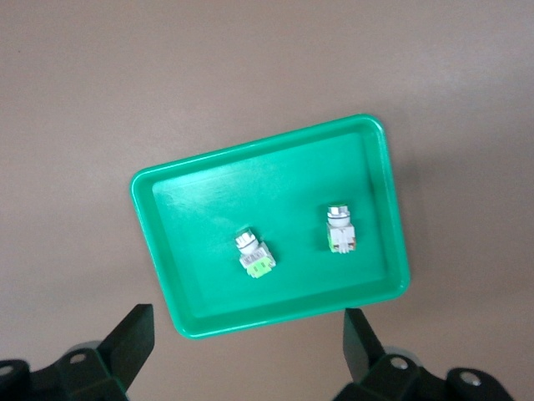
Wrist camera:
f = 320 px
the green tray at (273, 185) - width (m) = 0.333
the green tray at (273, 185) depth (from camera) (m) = 0.443
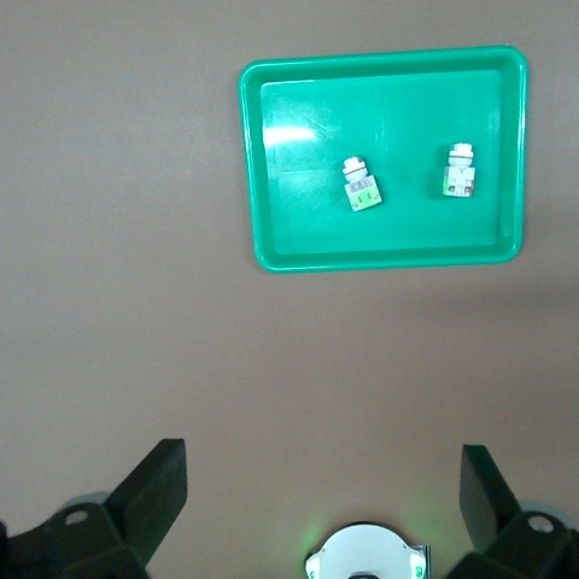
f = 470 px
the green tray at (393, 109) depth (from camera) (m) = 0.571
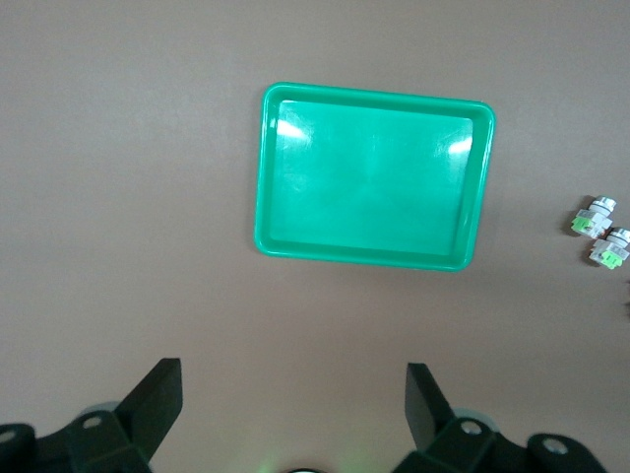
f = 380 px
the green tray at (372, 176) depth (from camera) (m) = 0.585
